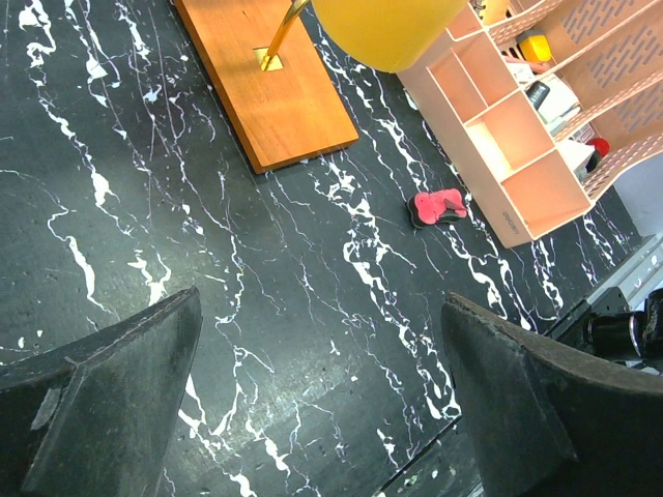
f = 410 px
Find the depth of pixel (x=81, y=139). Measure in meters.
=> 0.328 meters.
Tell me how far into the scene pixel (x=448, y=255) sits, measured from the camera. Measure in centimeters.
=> 47.2 centimeters.
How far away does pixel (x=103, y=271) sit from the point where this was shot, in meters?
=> 0.312 meters.
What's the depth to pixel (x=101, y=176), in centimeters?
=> 32.8 centimeters.
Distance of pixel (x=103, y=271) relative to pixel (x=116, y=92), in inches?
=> 6.3 inches.
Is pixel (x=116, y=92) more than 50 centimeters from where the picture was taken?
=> No.
